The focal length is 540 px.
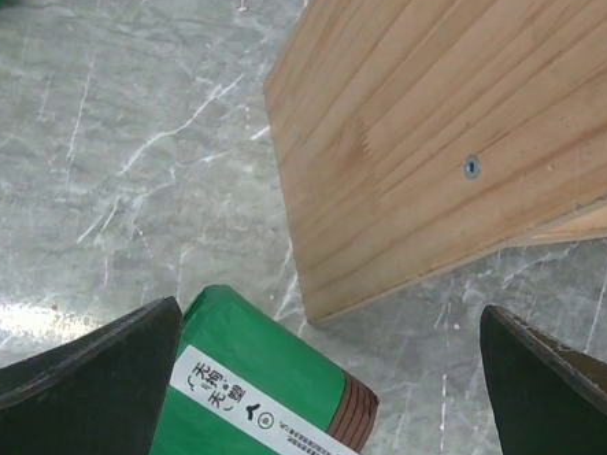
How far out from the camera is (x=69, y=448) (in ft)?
0.311

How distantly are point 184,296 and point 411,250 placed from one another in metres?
0.175

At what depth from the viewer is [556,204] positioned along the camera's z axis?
185 millimetres

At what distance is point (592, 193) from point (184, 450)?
205mm

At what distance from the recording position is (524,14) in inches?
7.70

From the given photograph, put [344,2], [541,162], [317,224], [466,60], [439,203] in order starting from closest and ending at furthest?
[541,162] → [466,60] → [439,203] → [344,2] → [317,224]

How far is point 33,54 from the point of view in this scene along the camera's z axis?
0.391m

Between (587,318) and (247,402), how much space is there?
0.398 metres

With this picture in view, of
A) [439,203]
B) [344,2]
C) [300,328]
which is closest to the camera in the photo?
[439,203]

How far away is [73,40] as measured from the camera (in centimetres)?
40.5

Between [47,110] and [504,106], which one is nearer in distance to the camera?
[504,106]

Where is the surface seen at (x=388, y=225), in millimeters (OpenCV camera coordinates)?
(47, -1, 290)

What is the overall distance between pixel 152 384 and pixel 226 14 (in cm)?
39.3

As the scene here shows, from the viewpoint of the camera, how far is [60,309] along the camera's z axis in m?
0.345

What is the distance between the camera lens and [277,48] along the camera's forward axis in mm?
469

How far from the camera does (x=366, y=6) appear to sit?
296mm

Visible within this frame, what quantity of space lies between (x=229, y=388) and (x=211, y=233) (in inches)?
6.36

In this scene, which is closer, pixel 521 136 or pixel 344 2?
pixel 521 136

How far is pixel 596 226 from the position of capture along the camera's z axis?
23.5 cm

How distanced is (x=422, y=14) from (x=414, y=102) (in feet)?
0.131

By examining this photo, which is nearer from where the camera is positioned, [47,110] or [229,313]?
[229,313]

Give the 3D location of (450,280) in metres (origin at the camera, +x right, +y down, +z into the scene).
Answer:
(0.129, 0.046, 0.460)

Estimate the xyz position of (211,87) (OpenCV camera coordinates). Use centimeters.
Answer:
(-7.1, -11.0, 43.4)
